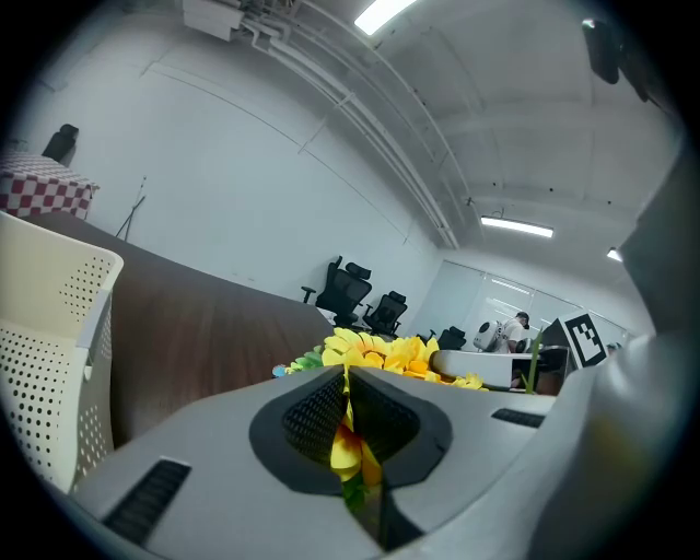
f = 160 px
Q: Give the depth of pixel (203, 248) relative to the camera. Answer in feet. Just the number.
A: 4.8
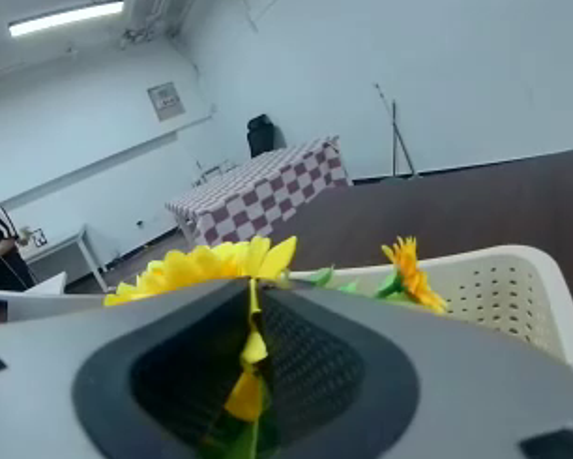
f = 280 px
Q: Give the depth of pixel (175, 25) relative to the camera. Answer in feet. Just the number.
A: 10.5
